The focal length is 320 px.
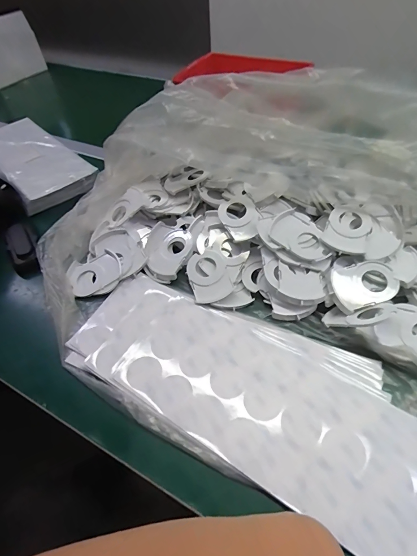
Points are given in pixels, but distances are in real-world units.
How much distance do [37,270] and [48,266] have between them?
0.211 ft

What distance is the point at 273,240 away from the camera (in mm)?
419

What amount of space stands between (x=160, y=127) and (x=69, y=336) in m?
0.332

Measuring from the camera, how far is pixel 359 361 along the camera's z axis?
36.5 cm

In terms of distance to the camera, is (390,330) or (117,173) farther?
(117,173)

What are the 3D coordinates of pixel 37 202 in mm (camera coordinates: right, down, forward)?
(-313, -138, 579)

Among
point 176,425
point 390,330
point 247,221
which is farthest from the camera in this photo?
point 247,221

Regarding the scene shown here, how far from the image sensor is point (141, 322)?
0.416 meters

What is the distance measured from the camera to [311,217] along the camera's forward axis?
0.455 m

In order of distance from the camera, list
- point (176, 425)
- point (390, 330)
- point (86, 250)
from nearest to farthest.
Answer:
point (176, 425), point (390, 330), point (86, 250)

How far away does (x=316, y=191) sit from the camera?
0.447 metres

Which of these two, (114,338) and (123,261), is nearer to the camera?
(114,338)

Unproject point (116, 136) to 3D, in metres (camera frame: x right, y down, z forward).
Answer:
(-0.145, -0.222, 0.496)

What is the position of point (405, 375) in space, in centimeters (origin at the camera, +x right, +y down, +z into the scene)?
(21.9, 10.8, 35.0)

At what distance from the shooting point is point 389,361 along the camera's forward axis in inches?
14.00

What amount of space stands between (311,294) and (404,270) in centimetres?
11.8

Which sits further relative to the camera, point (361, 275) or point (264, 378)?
point (361, 275)

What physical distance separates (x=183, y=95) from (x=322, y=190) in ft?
0.799

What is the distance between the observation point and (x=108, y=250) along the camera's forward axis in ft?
1.598

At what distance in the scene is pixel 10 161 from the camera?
0.657 meters

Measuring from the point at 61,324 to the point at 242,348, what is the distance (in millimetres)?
235

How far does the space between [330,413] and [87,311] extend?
33.2cm

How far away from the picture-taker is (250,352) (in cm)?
37.8
